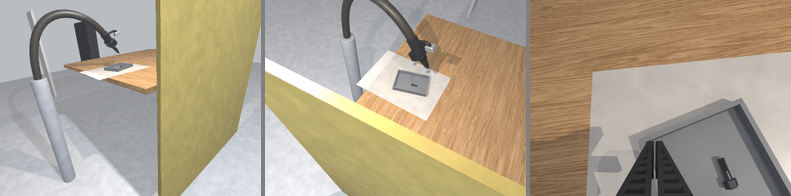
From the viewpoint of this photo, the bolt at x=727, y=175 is 17.7 cm away.
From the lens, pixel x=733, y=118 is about 20.3 cm away.
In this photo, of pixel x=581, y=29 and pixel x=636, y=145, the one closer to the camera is pixel x=636, y=145.
